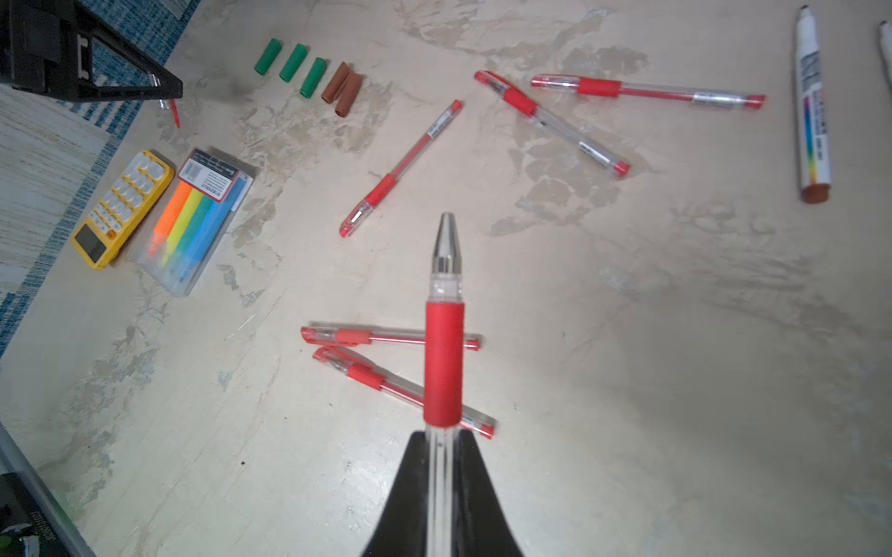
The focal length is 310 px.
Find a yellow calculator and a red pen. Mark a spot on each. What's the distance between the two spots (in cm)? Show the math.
Yellow calculator: at (137, 188), depth ≈ 39.0 cm
Red pen: at (370, 202), depth ≈ 27.7 cm
Difference in the image plane ≈ 31.8 cm
Depth difference = 39.0 − 27.7 = 11.3 cm
Distance = √(difference in the image plane² + depth difference²) = √(31.8² + 11.3²) = 33.7 cm
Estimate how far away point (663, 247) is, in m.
0.204
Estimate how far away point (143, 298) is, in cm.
35.2
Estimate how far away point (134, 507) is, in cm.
28.2
